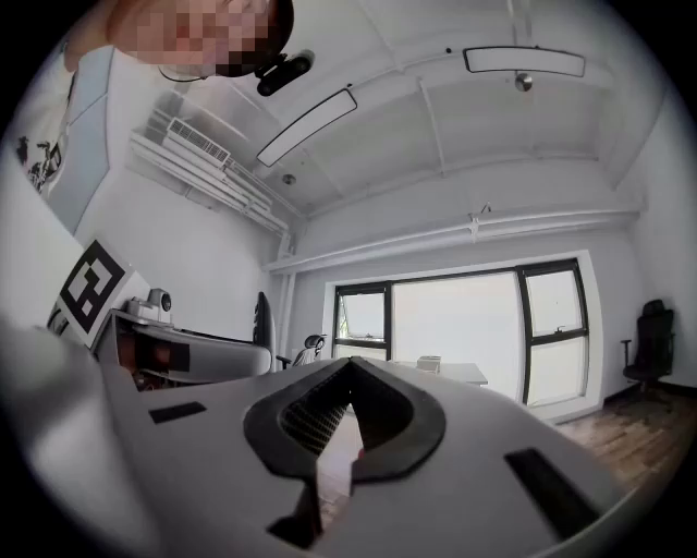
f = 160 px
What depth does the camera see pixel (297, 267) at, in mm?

2517

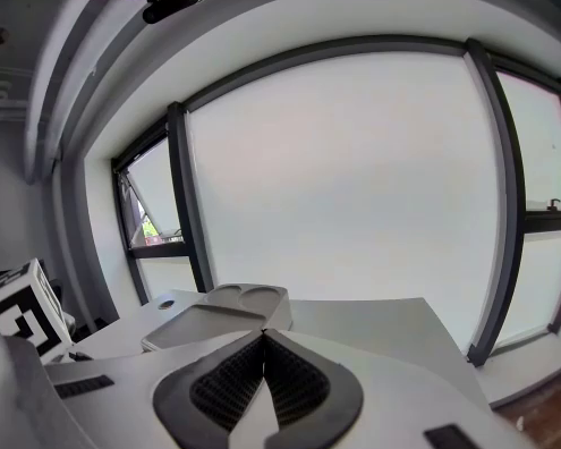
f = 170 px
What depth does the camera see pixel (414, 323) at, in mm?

278

